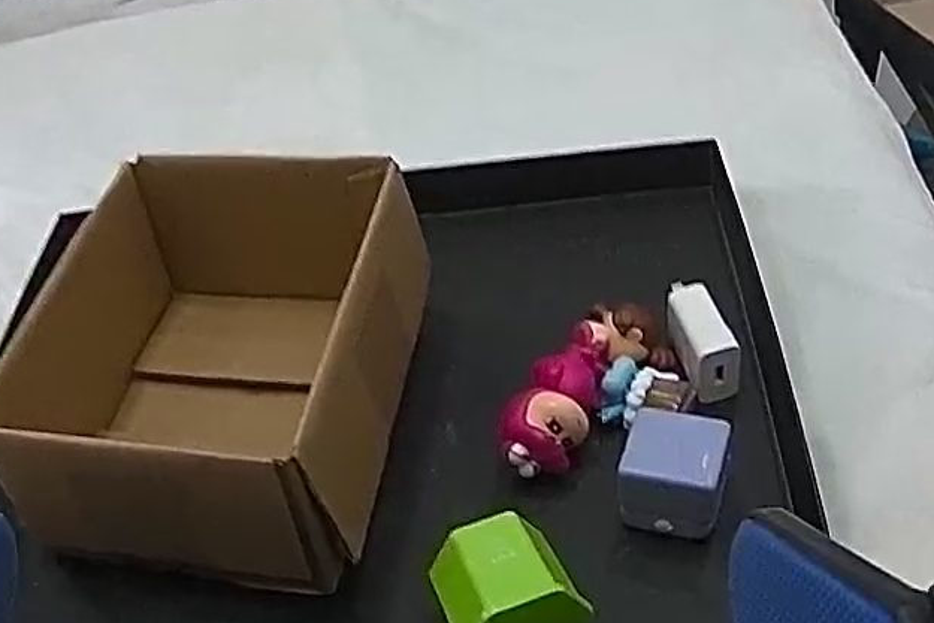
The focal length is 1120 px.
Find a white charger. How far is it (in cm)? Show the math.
Pixel: (701, 342)
Edges: (678, 284), (728, 400)
Size in the image = sqrt((728 - 678)^2 + (400 - 284)^2) = 126 px
True size: about 5.9 cm
Depth = focal length * true size / size in the image = 1120 * 5.9 / 126 = 52.4 cm
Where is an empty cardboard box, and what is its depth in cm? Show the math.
Pixel: (212, 369)
Edges: (26, 317), (402, 387)
Size in the image = sqrt((402 - 26)^2 + (387 - 317)^2) = 382 px
True size: about 17.2 cm
Depth = focal length * true size / size in the image = 1120 * 17.2 / 382 = 50.4 cm
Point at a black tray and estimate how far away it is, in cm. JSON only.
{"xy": [637, 241], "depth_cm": 59.0}
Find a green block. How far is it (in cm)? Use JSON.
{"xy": [507, 596], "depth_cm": 38.8}
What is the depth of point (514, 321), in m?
0.562
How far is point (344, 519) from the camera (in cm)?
43.0
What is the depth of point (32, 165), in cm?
78.6
